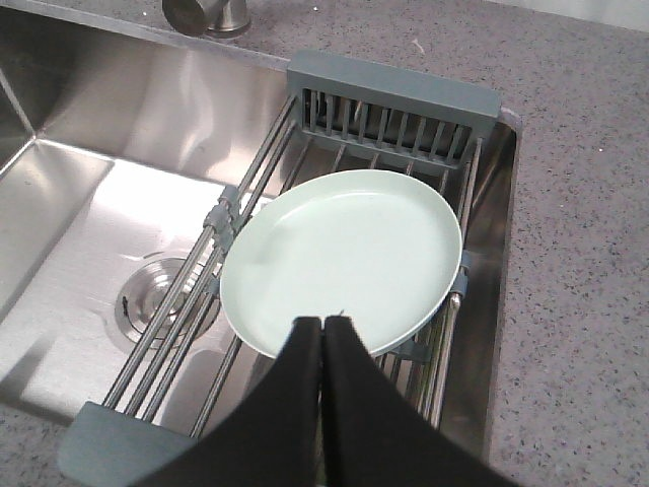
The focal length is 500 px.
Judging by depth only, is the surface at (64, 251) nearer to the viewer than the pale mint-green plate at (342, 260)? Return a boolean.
False

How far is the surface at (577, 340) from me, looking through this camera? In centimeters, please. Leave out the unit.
31.1

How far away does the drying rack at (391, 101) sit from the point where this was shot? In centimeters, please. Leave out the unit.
44.8

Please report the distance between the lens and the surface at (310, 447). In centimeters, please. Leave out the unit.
6.6

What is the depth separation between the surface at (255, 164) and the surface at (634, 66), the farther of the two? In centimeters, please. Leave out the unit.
7.1

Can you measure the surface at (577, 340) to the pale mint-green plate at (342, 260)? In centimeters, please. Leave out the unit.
17.0

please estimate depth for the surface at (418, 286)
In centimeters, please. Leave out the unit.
35.1

